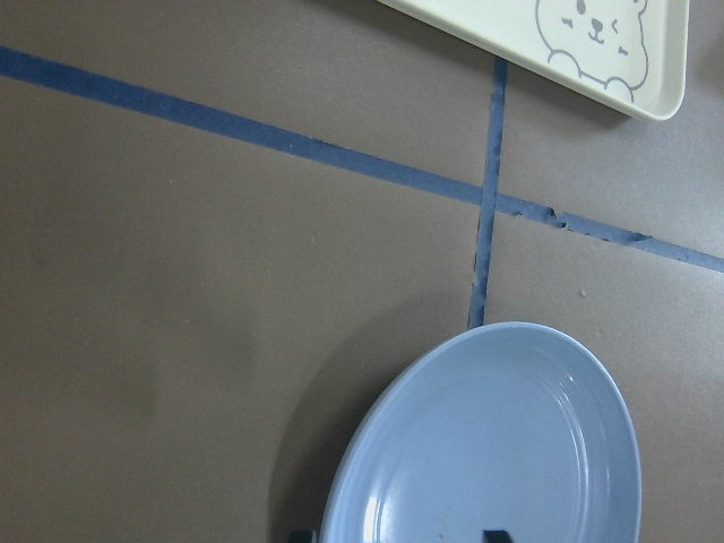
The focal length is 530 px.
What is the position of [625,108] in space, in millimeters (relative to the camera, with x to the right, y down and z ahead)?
(159, -101, 319)

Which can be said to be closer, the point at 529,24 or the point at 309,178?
the point at 309,178

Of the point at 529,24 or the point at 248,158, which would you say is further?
the point at 529,24

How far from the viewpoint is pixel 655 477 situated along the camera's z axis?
0.342 metres

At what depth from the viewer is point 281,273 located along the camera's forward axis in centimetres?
22.4

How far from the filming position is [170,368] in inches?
7.93

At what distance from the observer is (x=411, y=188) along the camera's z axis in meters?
0.256

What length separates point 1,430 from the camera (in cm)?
17.6

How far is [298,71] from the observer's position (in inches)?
9.00

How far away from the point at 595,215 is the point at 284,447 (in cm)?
22.7

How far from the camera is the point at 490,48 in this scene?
0.272m

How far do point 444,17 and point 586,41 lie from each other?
0.364 feet

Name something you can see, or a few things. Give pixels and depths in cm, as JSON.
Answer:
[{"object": "plate", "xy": [487, 441], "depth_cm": 26.9}]

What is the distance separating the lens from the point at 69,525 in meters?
0.184

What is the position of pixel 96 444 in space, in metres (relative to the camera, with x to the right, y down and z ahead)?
(-0.096, 0.061, 0.189)

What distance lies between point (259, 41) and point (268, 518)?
19.9 cm

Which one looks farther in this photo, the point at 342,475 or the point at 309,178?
the point at 309,178

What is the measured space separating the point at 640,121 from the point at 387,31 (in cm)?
19.2
